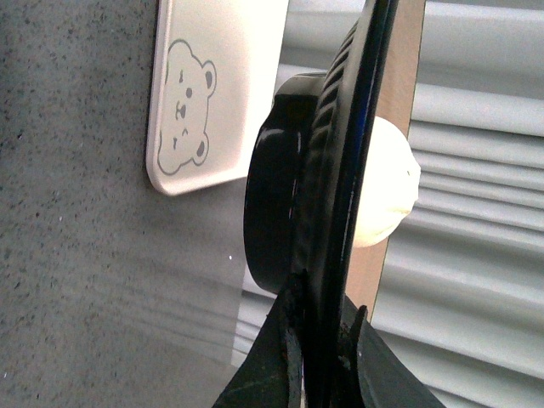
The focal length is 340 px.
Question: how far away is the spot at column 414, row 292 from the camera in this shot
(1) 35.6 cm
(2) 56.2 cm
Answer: (2)

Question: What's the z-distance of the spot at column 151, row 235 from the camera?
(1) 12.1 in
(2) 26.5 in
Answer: (1)

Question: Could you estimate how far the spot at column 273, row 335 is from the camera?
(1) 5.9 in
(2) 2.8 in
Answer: (2)

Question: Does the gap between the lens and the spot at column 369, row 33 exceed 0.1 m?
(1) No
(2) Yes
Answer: (1)

